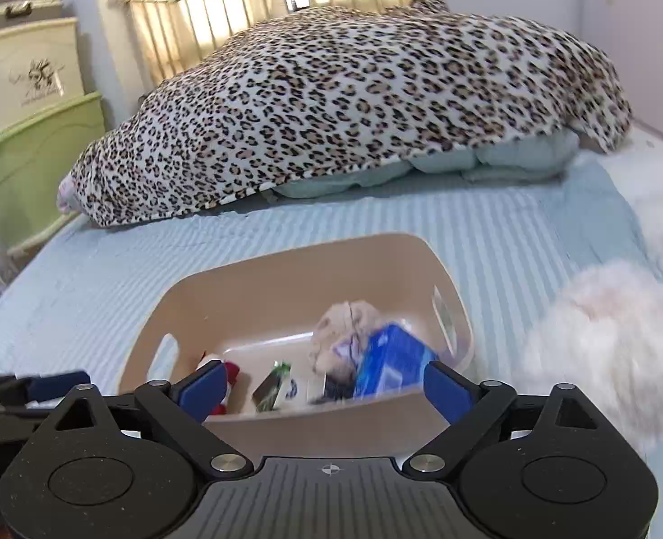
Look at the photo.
1. Which is at a greater distance from the camera, the blue packet at (390, 363) or the spot at (345, 327)?
spot at (345, 327)
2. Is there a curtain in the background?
Yes, there is.
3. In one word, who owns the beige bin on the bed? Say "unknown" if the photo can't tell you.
Unknown
4. Which is nearest the camera out of the spot at (607, 350) and the spot at (193, 280)?
spot at (607, 350)
5. How far does the green packet at (276, 385) lie from the point of view of this shot (centimeters)? Roughly is fine. Number only.
32
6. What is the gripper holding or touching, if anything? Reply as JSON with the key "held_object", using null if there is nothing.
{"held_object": null}
